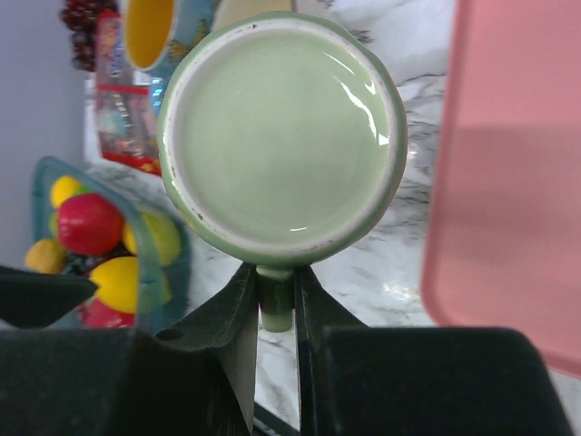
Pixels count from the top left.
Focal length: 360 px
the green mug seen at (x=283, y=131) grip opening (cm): 7.5
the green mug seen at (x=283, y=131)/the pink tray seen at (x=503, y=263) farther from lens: pink tray
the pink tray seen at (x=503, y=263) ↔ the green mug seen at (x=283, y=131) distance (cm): 20.7
